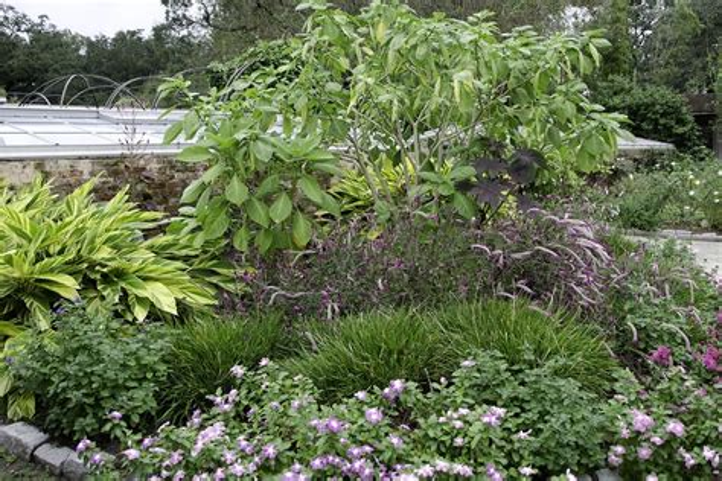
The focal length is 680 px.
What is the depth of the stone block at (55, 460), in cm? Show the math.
Opposite edges: (36, 449), (64, 463)
Real span: about 12.3 cm
Span in the image = sqrt((64 - 36)^2 + (463 - 449)^2) = 31 px
Distance from the camera = focal length * real span / span in the image = 680 * 12.3 / 31 = 269.8 cm
